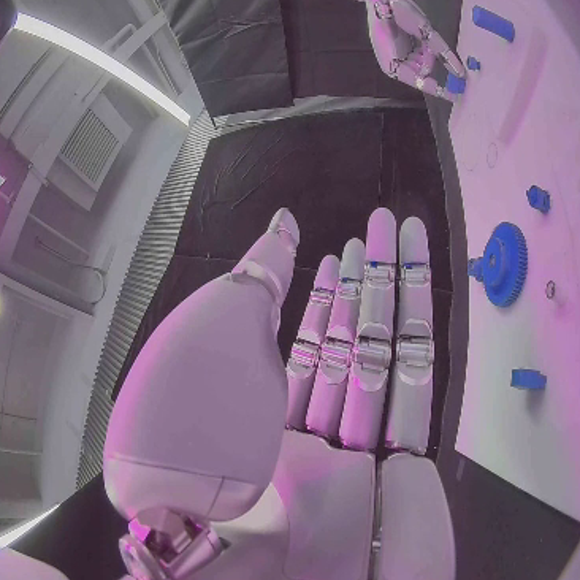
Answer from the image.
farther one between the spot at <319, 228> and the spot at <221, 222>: spot at <221, 222>
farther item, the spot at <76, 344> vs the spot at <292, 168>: spot at <76, 344>
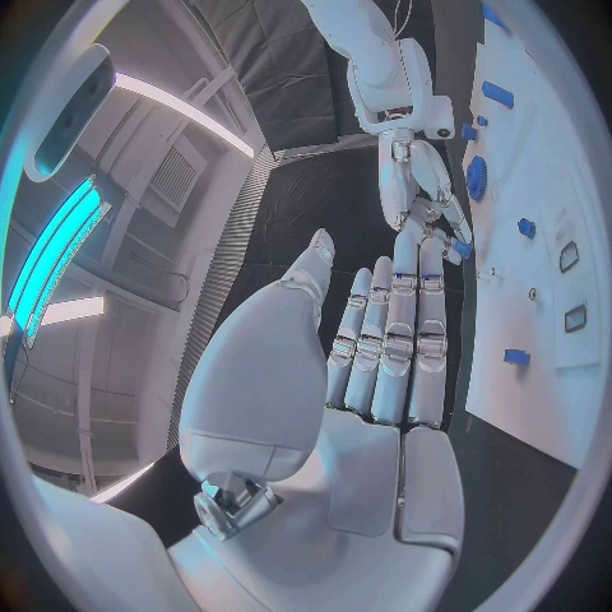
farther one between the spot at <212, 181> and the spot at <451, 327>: spot at <212, 181>
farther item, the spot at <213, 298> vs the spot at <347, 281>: spot at <213, 298>
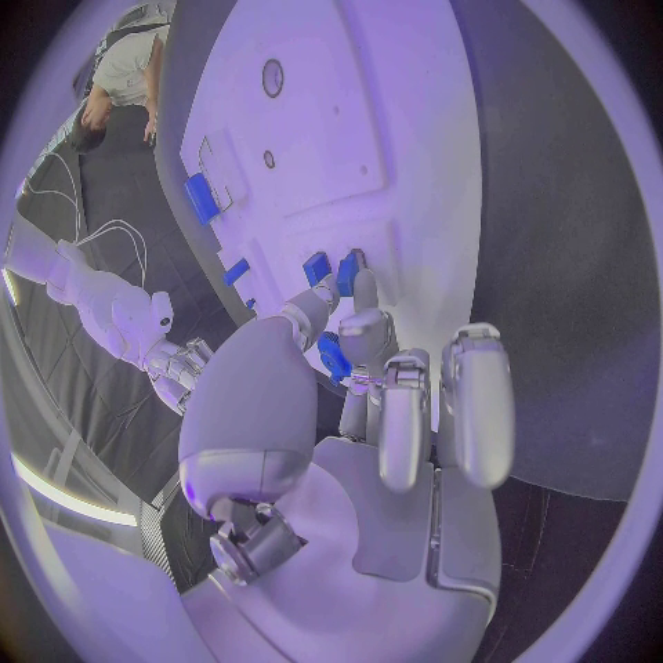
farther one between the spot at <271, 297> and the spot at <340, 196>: spot at <271, 297>
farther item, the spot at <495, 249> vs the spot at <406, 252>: spot at <406, 252>
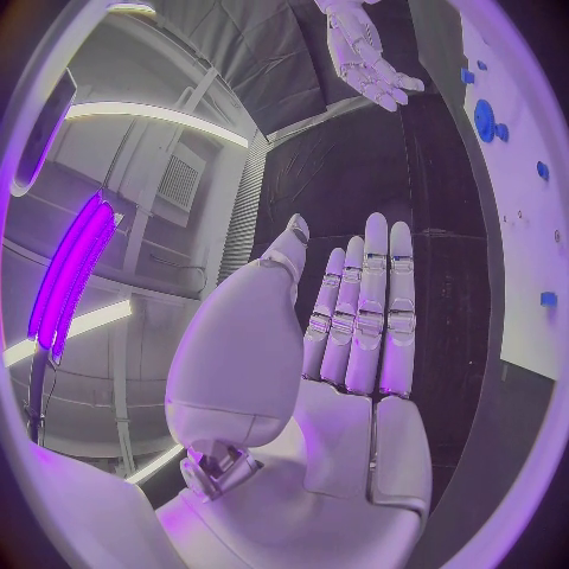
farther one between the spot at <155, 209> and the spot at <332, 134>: spot at <155, 209>
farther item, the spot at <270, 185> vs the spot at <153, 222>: spot at <153, 222>
